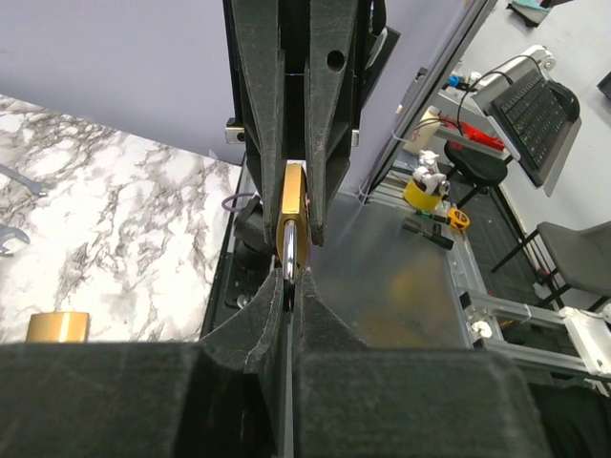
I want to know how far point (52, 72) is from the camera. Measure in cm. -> 72.8
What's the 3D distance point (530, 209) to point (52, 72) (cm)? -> 279.6
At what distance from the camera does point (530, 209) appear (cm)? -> 260.6
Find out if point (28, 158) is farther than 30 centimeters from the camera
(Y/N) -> Y.
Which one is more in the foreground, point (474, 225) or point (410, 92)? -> point (410, 92)
